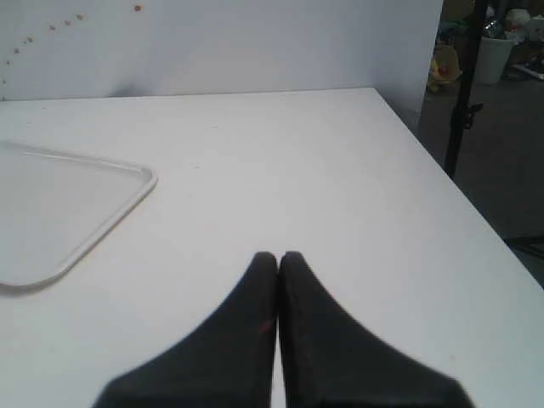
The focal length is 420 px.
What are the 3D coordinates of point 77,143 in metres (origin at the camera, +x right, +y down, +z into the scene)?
(-0.253, -0.057, 0.552)

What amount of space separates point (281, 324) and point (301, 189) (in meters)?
0.36

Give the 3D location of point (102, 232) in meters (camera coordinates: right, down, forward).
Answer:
(-0.160, 0.043, 0.399)

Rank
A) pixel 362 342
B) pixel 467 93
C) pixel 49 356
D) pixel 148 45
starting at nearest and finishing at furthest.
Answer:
1. pixel 362 342
2. pixel 49 356
3. pixel 148 45
4. pixel 467 93

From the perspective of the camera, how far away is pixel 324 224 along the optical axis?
412mm

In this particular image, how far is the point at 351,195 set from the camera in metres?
0.45

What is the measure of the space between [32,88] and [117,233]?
399mm

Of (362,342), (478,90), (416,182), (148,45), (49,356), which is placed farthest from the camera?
(478,90)

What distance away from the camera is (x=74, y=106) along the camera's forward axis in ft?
2.14

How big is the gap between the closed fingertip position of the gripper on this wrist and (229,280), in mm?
237

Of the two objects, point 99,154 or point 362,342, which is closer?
point 362,342

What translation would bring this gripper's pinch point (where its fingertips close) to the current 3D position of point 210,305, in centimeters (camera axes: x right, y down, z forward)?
(-4.9, 5.9, 20.7)

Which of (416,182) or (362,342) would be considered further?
(416,182)

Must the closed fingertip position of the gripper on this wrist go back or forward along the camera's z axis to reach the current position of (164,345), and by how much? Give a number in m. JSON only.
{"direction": "forward", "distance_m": 0.178}

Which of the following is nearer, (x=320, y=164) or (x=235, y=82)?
(x=320, y=164)

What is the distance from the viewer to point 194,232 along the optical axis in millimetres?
401

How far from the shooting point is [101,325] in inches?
12.28

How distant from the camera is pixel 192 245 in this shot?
386 mm

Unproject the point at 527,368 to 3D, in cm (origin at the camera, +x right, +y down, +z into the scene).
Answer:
(17.2, 12.2, 28.4)

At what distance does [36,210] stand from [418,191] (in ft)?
1.32

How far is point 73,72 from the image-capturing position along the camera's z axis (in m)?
0.65

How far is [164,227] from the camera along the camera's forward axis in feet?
1.34

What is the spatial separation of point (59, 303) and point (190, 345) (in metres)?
0.31

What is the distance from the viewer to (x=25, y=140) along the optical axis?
558 millimetres

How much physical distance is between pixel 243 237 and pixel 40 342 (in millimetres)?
179

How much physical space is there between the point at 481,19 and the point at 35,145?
700 millimetres

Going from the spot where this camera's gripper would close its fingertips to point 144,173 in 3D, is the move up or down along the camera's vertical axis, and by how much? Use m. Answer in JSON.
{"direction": "up", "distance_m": 0.049}
